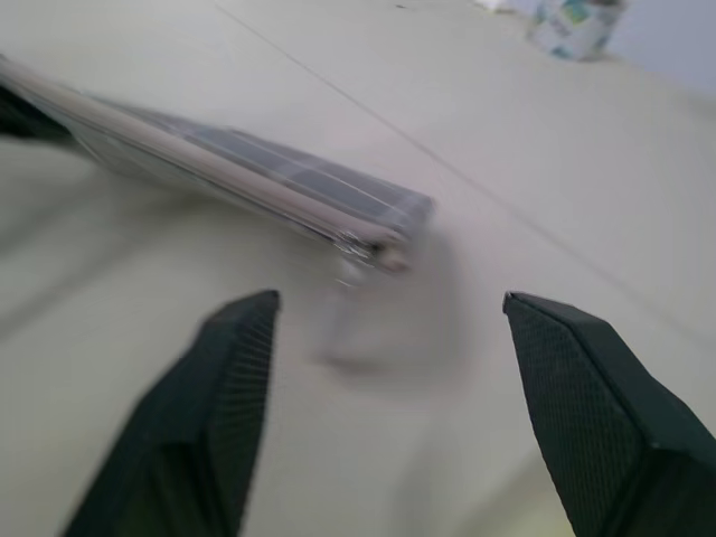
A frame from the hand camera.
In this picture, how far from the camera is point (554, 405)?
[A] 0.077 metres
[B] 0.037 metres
A
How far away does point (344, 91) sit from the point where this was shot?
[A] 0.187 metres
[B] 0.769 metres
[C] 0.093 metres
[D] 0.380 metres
D
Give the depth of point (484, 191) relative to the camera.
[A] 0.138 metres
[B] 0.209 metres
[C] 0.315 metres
C
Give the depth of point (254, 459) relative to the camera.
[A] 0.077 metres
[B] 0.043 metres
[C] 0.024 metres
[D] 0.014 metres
A
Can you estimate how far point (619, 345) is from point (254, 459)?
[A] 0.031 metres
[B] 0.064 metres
B
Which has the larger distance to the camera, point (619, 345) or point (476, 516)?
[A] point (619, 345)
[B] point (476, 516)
B
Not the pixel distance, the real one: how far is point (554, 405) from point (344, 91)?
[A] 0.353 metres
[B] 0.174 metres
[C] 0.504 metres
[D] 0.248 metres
A
